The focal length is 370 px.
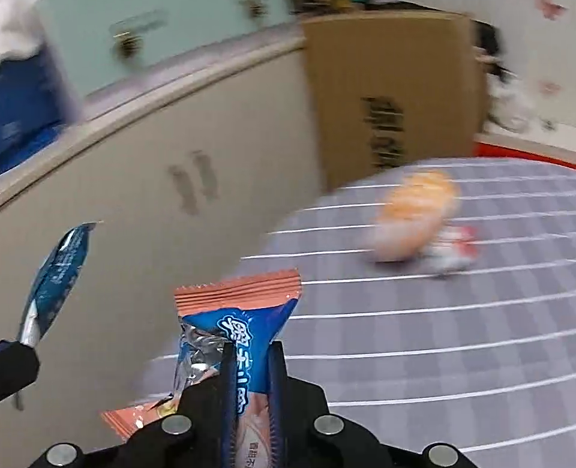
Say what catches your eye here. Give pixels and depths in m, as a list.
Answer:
- grey checked bed sheet [551,371]: 0.175 m
- blue wrapper [57,281]: 0.139 m

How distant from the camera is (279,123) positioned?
983 mm

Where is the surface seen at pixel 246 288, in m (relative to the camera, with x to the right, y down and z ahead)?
(-0.015, 0.020, 0.133)

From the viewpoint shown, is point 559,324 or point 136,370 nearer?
point 559,324

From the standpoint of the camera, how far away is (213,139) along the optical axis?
2.640 feet

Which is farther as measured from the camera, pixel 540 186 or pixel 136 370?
pixel 136 370

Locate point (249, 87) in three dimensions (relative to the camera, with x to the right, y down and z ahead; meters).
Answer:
(-0.089, -0.360, 0.857)

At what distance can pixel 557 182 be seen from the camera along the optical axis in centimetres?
32.9

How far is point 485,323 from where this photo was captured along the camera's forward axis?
0.708 ft

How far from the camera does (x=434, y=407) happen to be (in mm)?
179

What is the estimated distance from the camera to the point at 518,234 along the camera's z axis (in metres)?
0.28

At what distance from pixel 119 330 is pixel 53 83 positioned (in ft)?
1.80

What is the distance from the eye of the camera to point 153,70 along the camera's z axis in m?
0.74

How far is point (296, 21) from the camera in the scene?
106.4 centimetres

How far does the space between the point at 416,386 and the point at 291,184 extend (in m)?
0.94

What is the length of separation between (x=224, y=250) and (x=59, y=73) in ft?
1.89

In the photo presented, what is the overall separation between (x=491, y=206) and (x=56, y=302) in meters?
0.35

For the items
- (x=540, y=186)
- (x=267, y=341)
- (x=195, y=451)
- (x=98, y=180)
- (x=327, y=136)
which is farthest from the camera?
(x=327, y=136)
